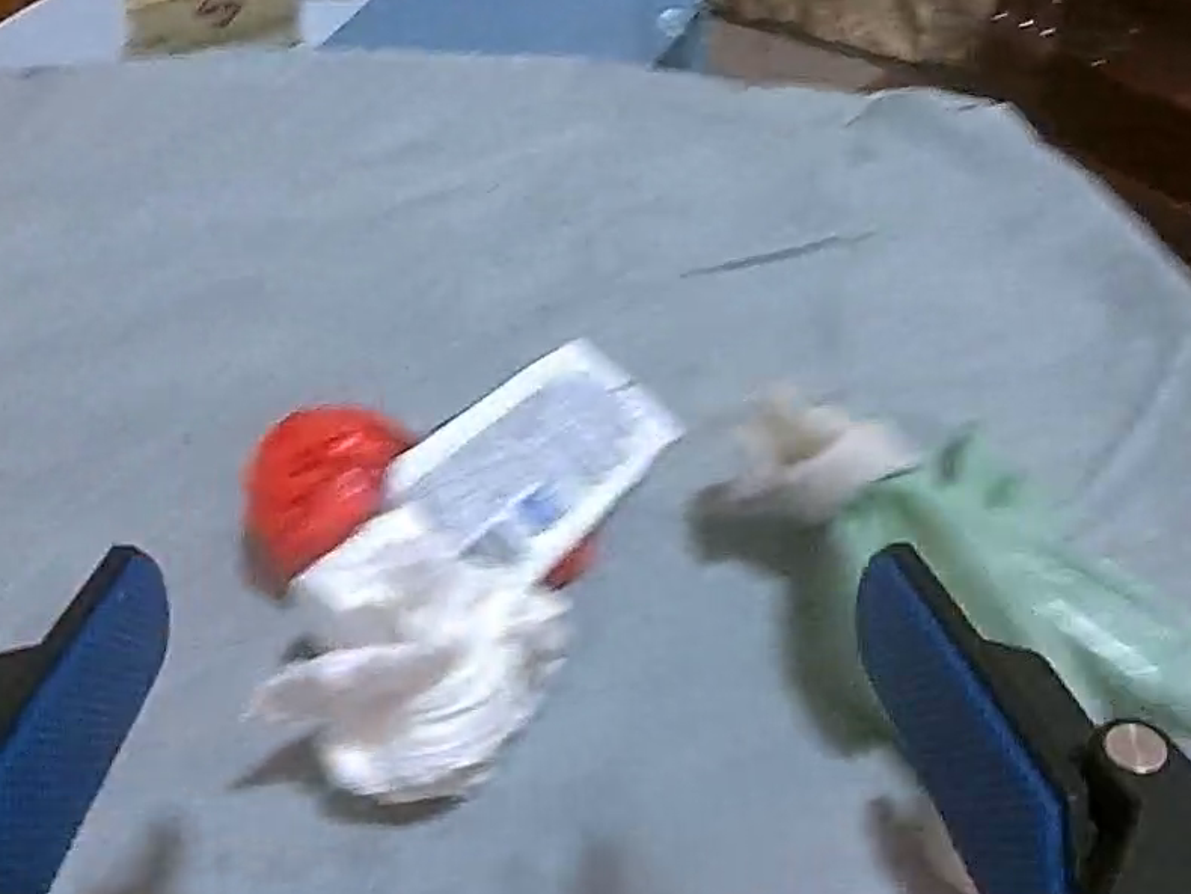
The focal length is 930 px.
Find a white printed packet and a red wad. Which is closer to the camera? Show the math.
White printed packet: at (538, 465), depth ≈ 25.1 cm
Red wad: at (315, 480), depth ≈ 22.7 cm
Depths: 22.7 < 25.1
Closer: red wad
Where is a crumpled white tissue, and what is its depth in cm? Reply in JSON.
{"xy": [418, 668], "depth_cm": 16.9}
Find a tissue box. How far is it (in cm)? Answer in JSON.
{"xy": [214, 5], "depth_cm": 57.1}
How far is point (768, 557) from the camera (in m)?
0.249
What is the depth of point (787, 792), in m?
0.190
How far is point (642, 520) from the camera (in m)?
0.262
